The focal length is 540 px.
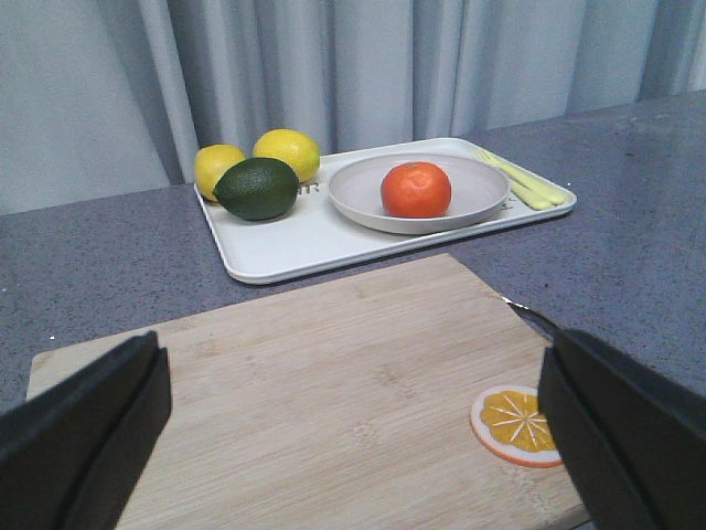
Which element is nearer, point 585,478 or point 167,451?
point 585,478

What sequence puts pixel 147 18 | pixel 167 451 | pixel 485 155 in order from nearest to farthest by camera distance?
pixel 167 451 → pixel 147 18 → pixel 485 155

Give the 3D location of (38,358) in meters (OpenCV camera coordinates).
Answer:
(-0.213, 0.079, 0.368)

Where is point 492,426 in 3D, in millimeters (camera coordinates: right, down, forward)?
(77, 103, 301)

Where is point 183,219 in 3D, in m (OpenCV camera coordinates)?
(-0.187, -0.024, 0.597)

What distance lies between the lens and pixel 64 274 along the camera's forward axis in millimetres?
500

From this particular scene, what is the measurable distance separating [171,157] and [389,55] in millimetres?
322

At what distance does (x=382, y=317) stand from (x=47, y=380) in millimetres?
224

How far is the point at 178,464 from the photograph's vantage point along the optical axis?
0.947 ft

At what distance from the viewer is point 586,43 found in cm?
89.6

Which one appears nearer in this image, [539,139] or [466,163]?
[466,163]

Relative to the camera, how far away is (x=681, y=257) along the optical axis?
0.483m

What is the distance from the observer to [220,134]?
71.9cm

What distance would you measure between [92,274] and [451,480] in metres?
0.375

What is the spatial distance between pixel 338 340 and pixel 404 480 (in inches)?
4.69

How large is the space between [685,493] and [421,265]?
1.290 feet

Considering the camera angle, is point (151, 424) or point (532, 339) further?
point (532, 339)

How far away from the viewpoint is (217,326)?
0.394m

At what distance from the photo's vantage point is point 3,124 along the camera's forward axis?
0.589m

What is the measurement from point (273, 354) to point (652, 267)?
0.333m

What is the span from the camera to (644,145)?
0.762 meters

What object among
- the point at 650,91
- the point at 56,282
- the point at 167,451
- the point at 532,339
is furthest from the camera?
the point at 650,91

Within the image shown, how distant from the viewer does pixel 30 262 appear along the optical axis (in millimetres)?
521
